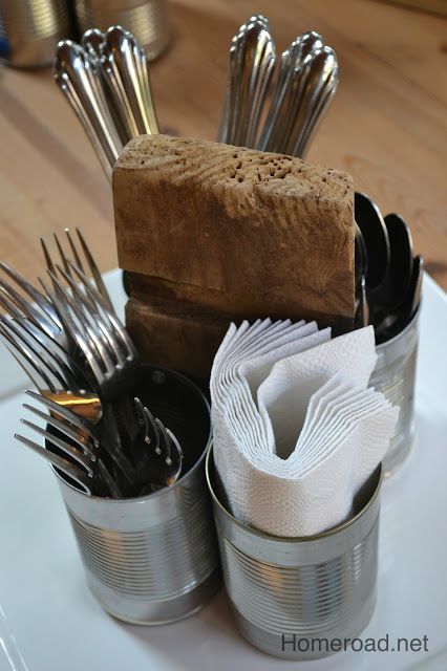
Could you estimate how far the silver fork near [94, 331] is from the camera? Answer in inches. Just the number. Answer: 28.8
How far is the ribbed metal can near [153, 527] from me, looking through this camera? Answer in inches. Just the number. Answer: 27.2
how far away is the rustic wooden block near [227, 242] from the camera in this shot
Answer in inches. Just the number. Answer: 27.2
